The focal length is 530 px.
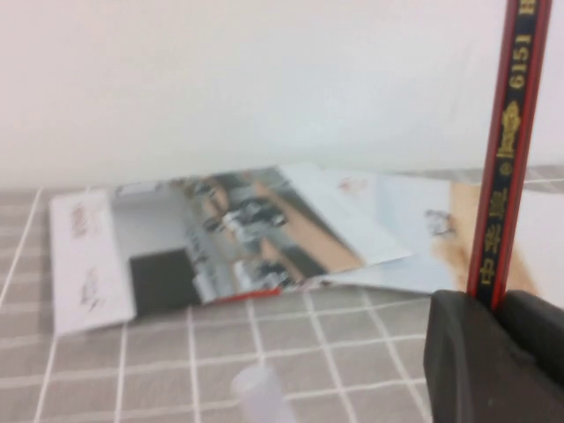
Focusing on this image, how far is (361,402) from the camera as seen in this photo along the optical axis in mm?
352

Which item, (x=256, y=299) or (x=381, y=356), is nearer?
(x=381, y=356)

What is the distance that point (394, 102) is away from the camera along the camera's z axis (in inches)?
23.74

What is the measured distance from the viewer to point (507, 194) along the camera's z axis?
99 mm

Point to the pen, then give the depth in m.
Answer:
(509,150), 0.097 m

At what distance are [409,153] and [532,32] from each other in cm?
56.6

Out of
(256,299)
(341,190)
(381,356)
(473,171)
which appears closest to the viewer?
(381,356)

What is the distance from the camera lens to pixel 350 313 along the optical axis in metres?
0.426

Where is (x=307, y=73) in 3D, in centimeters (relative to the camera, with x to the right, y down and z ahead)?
(3.3, -15.4, 56.8)

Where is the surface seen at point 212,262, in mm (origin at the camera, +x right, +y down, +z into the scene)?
(-53, 36, 445)

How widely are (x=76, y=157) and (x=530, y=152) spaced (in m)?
0.538

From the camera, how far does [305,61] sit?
22.07 inches

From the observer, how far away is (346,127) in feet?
2.000

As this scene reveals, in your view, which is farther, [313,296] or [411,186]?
[411,186]

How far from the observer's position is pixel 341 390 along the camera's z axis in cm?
35.9

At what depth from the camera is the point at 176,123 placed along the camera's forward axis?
573 mm

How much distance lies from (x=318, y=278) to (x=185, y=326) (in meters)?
0.112

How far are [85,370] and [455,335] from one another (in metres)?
0.328
